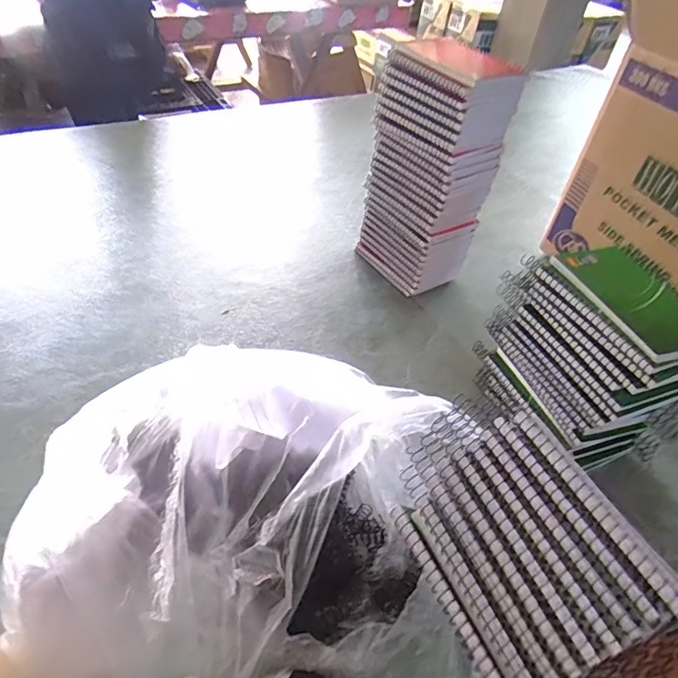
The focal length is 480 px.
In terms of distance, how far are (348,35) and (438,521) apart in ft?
7.858

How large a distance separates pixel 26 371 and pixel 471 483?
491mm

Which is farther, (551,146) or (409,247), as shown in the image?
(551,146)

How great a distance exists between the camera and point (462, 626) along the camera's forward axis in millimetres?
274

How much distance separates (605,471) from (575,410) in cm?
13.4

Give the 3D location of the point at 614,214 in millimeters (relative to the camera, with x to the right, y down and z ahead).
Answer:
(365, -164, 636)

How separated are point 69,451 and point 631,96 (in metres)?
0.724

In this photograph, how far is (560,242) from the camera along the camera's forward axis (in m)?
0.722

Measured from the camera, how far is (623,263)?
17.48 inches

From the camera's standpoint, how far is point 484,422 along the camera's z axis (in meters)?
0.324

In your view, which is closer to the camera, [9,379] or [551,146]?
[9,379]

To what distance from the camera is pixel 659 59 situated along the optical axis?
55.6 centimetres

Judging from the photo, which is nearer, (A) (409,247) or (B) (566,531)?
(B) (566,531)

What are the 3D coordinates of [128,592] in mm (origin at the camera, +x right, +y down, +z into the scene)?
(-137, 165, 313)

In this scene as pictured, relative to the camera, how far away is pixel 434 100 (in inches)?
19.67

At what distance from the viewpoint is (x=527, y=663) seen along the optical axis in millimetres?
254

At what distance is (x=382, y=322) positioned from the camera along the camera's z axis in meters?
0.630

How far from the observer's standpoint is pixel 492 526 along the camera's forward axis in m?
0.289

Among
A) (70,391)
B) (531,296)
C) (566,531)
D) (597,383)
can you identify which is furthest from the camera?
(70,391)

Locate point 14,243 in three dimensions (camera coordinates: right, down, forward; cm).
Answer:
(-46.4, -13.8, 68.7)

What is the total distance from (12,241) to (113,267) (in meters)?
0.172

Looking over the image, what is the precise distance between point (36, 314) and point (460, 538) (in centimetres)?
56.1

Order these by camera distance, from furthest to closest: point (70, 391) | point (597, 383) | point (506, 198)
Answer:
point (506, 198), point (70, 391), point (597, 383)
